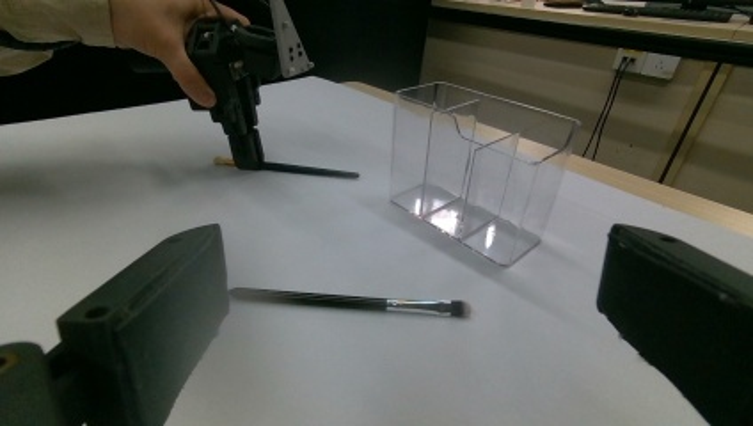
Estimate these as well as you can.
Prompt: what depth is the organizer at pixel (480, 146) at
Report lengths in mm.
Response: 258

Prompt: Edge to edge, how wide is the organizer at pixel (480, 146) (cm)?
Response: 13.0

